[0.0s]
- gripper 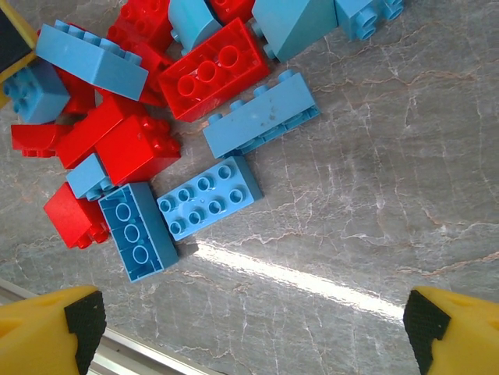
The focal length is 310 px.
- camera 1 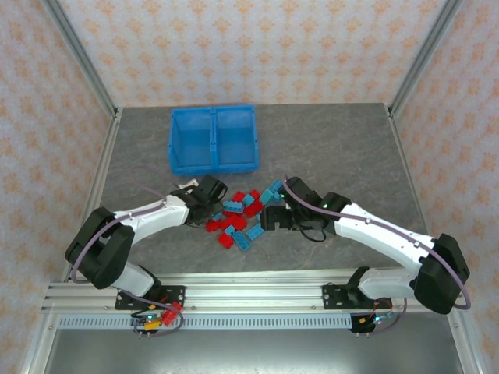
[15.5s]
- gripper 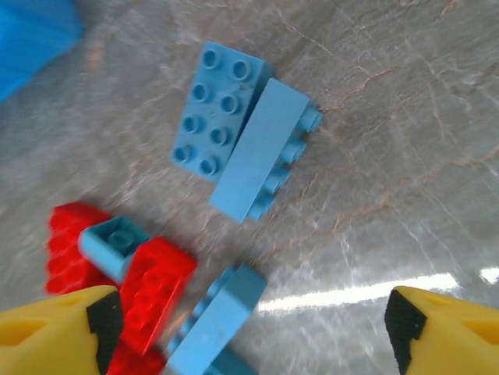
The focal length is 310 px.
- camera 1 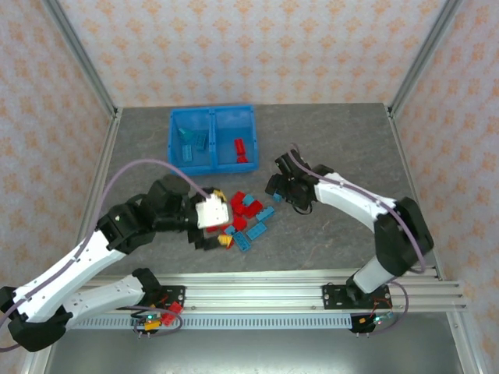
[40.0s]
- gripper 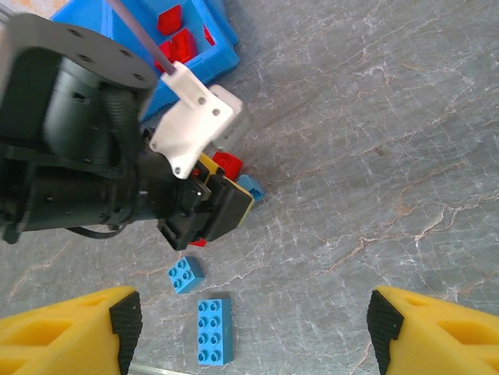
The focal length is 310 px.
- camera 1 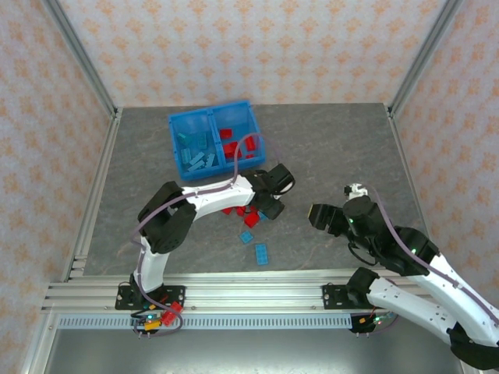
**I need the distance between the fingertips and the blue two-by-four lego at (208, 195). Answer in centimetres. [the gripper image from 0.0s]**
10.7

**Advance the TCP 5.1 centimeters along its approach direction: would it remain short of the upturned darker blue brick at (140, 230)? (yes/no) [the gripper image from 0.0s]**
yes

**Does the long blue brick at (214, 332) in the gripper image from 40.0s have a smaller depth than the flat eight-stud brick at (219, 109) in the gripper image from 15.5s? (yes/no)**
no

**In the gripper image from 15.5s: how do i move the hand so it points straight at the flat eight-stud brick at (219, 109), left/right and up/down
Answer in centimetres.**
left 1.6, up 4.2

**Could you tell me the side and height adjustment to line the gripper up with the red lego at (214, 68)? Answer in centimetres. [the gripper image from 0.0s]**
left 2.3, up 5.5

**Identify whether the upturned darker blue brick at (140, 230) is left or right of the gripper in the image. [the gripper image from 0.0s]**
left

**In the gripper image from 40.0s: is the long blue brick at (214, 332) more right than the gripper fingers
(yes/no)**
no

